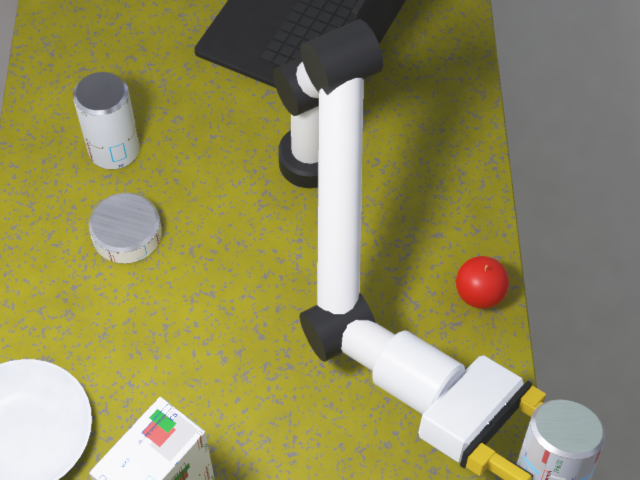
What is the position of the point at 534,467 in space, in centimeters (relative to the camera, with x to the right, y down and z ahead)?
(21.1, 22.4, 116.7)

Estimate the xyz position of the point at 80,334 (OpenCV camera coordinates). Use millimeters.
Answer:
(-280, 111, 1388)

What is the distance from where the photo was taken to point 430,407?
1.215 meters

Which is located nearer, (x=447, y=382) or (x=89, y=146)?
(x=447, y=382)

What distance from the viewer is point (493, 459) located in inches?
46.52

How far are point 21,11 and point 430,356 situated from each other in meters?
0.794

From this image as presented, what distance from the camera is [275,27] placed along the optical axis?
5.301 ft

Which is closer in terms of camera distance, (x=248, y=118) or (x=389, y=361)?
(x=389, y=361)

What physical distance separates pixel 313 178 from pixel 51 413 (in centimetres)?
42.4

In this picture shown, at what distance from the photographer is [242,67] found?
1579 millimetres

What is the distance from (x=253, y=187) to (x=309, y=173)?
0.256 ft

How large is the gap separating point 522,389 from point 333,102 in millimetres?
361

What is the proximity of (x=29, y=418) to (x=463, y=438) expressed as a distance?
49.1 centimetres

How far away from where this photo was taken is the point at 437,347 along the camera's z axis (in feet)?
4.540

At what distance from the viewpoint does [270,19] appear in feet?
5.324

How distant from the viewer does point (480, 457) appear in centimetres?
118.1

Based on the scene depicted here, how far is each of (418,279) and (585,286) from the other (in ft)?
2.716

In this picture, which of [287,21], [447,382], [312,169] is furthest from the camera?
[287,21]

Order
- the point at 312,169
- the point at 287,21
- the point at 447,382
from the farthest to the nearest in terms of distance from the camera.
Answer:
the point at 287,21
the point at 312,169
the point at 447,382

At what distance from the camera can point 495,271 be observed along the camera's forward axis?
137.2 cm

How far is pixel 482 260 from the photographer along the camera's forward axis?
138.1 cm

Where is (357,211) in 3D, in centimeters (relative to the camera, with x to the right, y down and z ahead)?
(4.0, -3.1, 126.9)

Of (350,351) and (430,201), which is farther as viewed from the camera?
(430,201)
